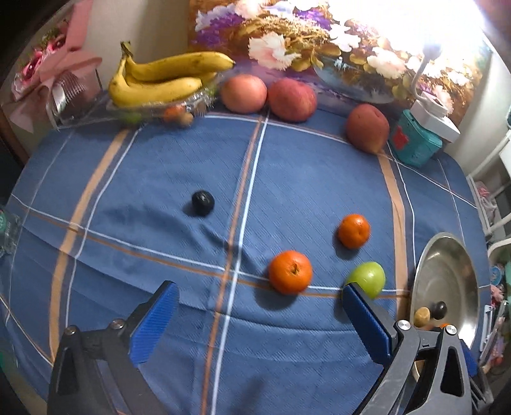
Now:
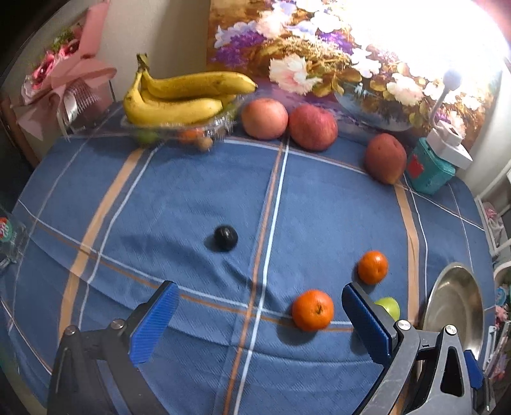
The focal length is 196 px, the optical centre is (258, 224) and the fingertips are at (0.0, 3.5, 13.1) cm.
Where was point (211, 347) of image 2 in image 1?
[188, 312]
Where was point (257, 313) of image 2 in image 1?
[234, 276]
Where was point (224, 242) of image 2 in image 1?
[201, 207]
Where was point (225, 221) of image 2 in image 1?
[202, 187]
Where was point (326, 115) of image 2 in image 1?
[304, 88]
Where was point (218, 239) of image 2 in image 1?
[195, 205]
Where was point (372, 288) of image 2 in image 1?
[354, 252]
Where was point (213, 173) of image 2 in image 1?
[193, 146]
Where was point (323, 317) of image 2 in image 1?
[299, 278]
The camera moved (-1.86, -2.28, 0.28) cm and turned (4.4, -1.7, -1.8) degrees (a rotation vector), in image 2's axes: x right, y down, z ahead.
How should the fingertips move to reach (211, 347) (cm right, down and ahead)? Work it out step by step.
Match in image 1: (188, 312)
Lens distortion: large, but it mostly cancels out here
Without the rotation = (188, 312) rotated by (-4.4, 1.7, 1.8) degrees = (189, 327)
Disparity in x = 189 - 211 = -22 px
Pixels from centre = 189 - 258 = -69 px
Depth = (focal length * move right - pixels from centre * move ahead) / disparity = (196 * (-1.86) - (-69) * 0.28) / (-22) = (-364.56 - (-19.32)) / (-22) = -345.24 / (-22) = 15.7 cm
Right of the camera ~ -4.5 cm
Down from the camera ~ 11.7 cm
Offset = (right, down, depth) - fingertips = (-4.5, 11.7, 15.7) - (0.0, 3.5, 13.1) = (-4.5, 8.2, 2.6) cm
Between the fingers? no
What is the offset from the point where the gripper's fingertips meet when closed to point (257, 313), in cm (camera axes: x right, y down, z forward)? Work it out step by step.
Match in image 1: (234, 276)
Lens distortion: too large to triangulate
Estimated depth ~ 17.5 cm
Right of the camera ~ -0.1 cm
Down from the camera ~ 8.6 cm
Offset = (right, down, depth) - fingertips = (-0.1, 8.6, 17.5) - (0.0, 3.5, 13.1) = (-0.1, 5.1, 4.4) cm
Between the fingers? no
